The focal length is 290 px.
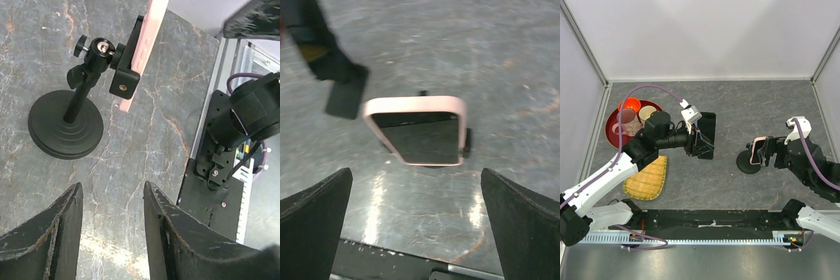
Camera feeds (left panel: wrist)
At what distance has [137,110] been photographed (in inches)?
20.01

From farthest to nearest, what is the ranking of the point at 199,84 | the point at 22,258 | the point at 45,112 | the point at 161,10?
the point at 199,84 → the point at 45,112 → the point at 161,10 → the point at 22,258

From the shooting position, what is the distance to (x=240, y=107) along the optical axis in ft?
1.460

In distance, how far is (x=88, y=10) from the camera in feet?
1.846

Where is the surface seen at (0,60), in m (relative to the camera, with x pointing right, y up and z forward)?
(-0.216, 0.123, 0.440)

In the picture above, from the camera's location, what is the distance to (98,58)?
0.287 m

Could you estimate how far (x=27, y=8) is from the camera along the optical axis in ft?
1.657

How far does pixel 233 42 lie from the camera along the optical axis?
2.312ft

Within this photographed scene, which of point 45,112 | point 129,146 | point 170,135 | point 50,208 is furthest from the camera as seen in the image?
point 170,135

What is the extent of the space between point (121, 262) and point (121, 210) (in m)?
0.070

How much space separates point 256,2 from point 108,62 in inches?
5.58

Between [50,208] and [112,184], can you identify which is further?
[112,184]

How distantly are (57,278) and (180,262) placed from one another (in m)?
0.035

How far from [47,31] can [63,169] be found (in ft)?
0.825

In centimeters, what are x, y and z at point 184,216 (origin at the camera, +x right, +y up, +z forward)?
(1.5, -2.6, 9.8)

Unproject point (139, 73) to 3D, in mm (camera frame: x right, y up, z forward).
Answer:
(-1, 61, 275)

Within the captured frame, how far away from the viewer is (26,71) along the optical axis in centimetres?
45.2

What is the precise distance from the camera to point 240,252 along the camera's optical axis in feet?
0.208

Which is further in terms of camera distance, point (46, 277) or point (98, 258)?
point (98, 258)

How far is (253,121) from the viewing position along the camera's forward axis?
1.430 feet

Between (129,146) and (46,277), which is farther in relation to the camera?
(129,146)

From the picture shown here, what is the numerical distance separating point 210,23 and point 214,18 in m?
0.016

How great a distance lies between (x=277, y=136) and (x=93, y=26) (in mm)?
431
